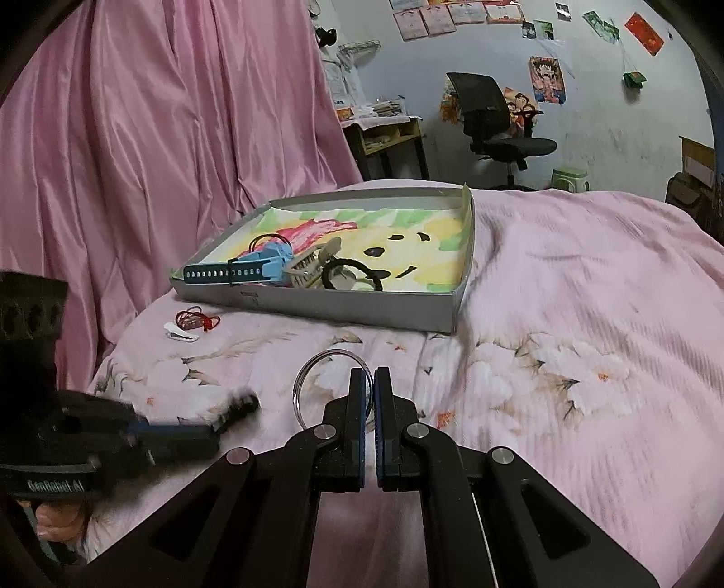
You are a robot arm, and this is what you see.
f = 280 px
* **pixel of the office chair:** <493, 118>
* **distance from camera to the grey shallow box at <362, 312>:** 8.1 inches
